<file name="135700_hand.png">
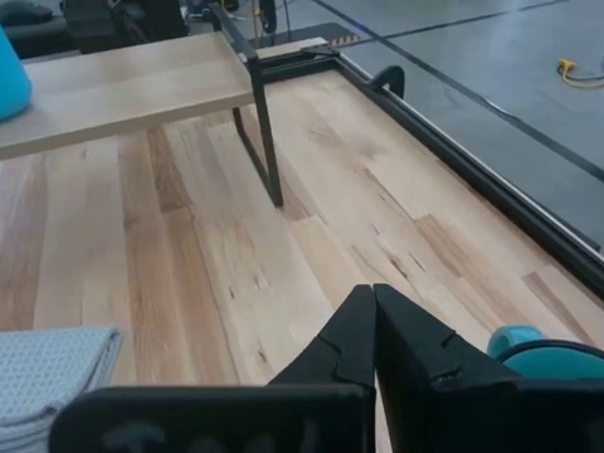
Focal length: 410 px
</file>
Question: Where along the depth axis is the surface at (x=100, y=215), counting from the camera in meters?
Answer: Roughly 0.51 m

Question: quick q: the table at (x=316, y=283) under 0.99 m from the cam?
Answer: Yes

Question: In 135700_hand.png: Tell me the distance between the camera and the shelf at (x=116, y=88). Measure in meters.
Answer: Roughly 0.42 m

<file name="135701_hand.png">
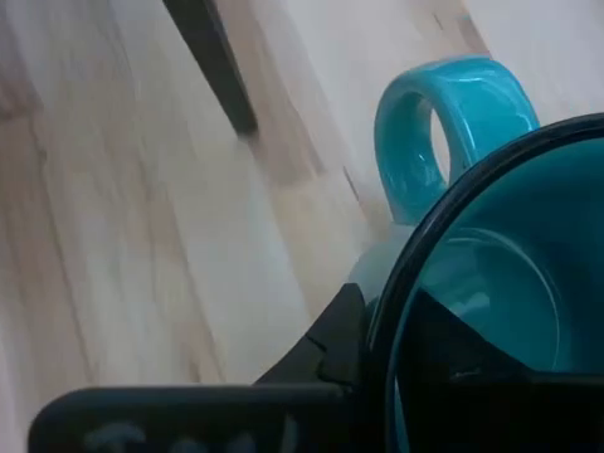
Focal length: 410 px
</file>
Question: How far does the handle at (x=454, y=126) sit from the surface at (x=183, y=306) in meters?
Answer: Roughly 0.14 m

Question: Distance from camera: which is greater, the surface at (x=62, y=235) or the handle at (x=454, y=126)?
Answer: The surface at (x=62, y=235)

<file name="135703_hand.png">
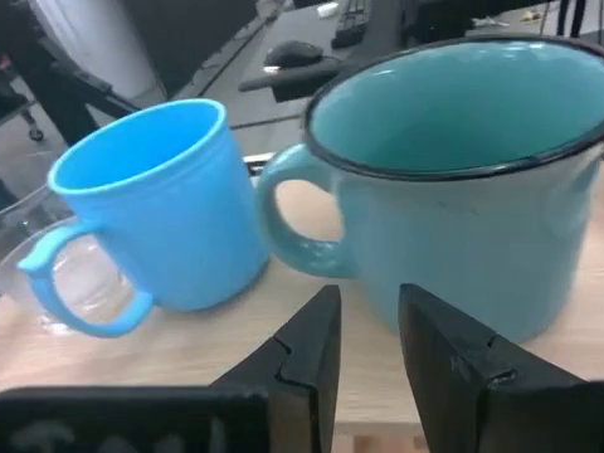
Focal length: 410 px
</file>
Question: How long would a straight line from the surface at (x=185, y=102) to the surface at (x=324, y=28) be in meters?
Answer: Roughly 0.80 m

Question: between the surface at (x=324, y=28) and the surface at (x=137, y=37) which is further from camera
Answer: The surface at (x=137, y=37)

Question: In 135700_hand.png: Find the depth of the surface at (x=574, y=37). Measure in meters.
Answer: Roughly 2.90 m

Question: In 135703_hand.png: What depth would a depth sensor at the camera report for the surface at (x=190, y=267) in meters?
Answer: Roughly 0.20 m

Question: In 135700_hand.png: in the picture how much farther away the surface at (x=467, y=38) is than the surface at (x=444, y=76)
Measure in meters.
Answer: Roughly 0.43 m

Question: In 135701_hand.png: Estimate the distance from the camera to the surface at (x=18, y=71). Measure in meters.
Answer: Roughly 0.22 m

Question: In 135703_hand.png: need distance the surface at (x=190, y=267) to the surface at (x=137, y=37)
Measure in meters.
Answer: Roughly 3.70 m

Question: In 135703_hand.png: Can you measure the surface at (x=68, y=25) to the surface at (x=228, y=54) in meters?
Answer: Roughly 1.29 m

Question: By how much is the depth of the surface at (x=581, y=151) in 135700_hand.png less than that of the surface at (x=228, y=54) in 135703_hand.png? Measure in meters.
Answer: 1.99 m

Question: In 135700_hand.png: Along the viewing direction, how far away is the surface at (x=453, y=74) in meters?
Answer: Roughly 2.63 m

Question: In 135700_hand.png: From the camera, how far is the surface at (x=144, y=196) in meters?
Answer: Roughly 0.53 m

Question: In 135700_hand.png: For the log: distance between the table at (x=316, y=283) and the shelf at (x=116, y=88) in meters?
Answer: Roughly 0.28 m

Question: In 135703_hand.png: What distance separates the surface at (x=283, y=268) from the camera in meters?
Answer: Roughly 0.24 m

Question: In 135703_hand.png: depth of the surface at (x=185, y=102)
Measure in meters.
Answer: Roughly 0.23 m

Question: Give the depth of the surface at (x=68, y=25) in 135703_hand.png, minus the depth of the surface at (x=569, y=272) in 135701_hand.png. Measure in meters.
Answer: 3.32 m

